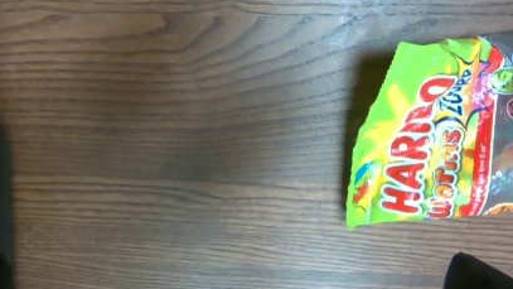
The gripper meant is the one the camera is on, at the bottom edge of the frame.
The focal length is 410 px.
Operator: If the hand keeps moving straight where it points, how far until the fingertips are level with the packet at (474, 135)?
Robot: about 7 inches
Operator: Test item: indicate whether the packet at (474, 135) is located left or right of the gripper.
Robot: right
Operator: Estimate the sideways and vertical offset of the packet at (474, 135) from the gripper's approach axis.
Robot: 6 inches right; 2 inches down
